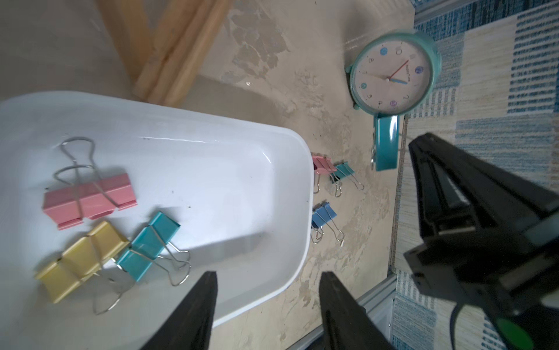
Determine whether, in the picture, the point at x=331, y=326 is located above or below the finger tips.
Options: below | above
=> below
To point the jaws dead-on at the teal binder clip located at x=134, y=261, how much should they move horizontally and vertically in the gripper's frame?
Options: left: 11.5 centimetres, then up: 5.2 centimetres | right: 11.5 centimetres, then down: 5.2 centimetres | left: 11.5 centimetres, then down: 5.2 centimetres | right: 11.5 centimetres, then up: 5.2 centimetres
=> left: 11.5 centimetres, then down: 5.2 centimetres
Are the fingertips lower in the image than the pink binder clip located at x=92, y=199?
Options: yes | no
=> yes
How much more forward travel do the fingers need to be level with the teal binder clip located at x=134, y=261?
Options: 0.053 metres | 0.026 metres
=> 0.053 metres
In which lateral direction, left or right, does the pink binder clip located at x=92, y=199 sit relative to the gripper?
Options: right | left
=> left
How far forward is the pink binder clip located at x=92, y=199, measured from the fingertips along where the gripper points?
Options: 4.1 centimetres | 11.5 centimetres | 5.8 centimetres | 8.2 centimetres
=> 5.8 centimetres
